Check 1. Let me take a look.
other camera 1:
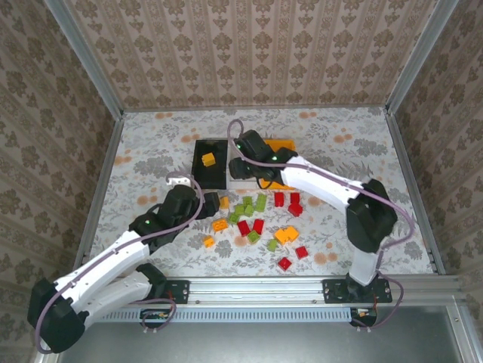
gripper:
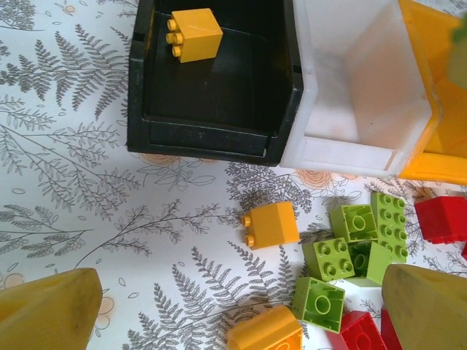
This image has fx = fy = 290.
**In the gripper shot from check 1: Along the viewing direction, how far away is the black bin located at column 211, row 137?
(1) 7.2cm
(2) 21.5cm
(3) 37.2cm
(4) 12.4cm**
2

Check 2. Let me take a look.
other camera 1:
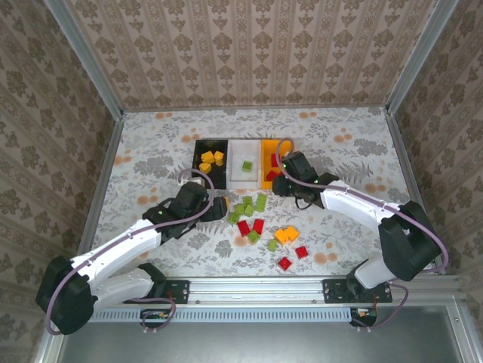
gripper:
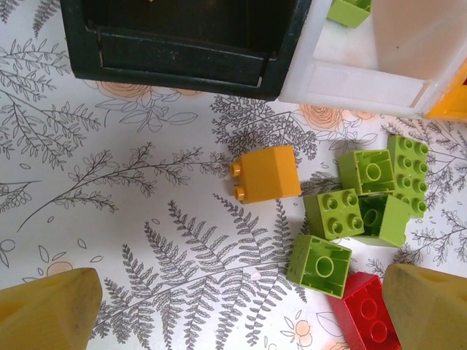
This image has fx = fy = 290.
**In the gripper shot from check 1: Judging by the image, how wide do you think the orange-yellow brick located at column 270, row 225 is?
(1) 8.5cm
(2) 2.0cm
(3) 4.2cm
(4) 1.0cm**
3

